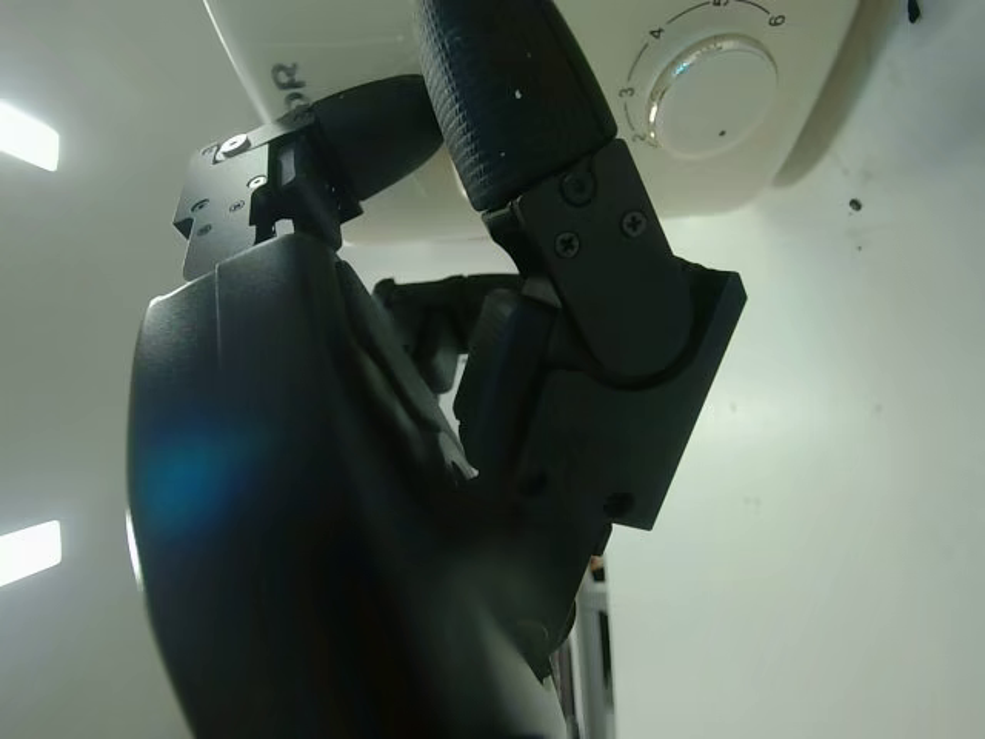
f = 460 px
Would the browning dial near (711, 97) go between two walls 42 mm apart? yep
